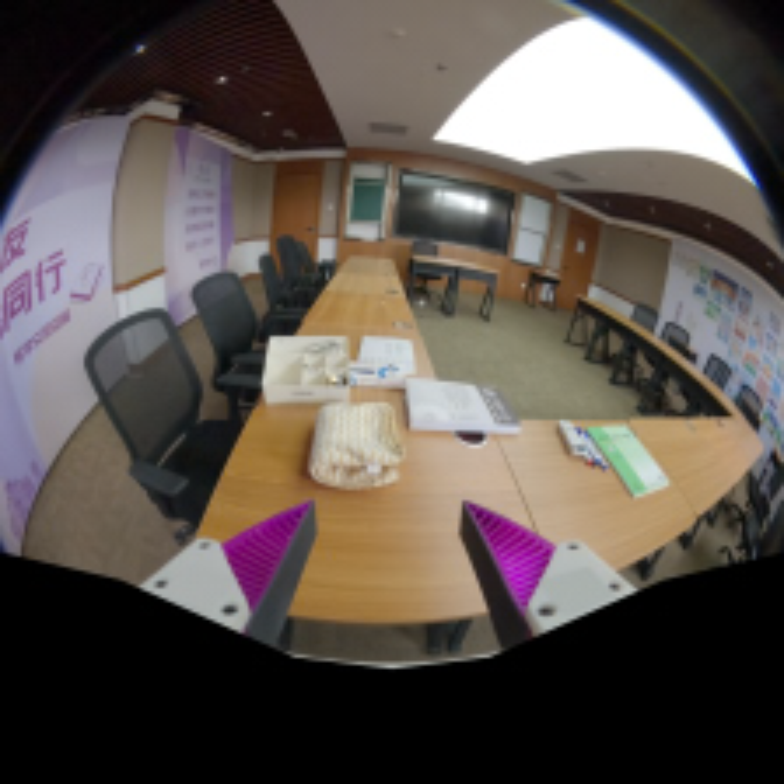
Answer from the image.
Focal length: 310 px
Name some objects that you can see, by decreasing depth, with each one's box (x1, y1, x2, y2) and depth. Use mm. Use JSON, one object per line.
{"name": "brown wooden door", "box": [556, 210, 602, 312], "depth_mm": 5454}
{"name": "large black television screen", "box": [396, 172, 514, 252], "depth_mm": 4876}
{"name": "black mesh office chair", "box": [410, 238, 448, 304], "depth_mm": 4680}
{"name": "brown wooden door", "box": [270, 161, 322, 259], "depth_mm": 4451}
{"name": "black mesh office chair", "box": [609, 304, 658, 385], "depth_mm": 2942}
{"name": "black mesh office chair", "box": [298, 242, 336, 287], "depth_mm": 2707}
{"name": "black mesh office chair", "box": [276, 234, 322, 304], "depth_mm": 2431}
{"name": "black mesh office chair", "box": [259, 252, 308, 343], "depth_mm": 1930}
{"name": "black mesh office chair", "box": [192, 273, 266, 420], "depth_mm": 1327}
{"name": "white box", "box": [262, 336, 350, 406], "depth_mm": 787}
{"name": "black mesh office chair", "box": [84, 308, 242, 542], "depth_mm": 758}
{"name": "white thick book", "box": [406, 378, 522, 434], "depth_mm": 757}
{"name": "green and white book", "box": [588, 427, 668, 497], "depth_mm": 699}
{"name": "pack of markers", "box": [560, 420, 609, 469], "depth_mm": 677}

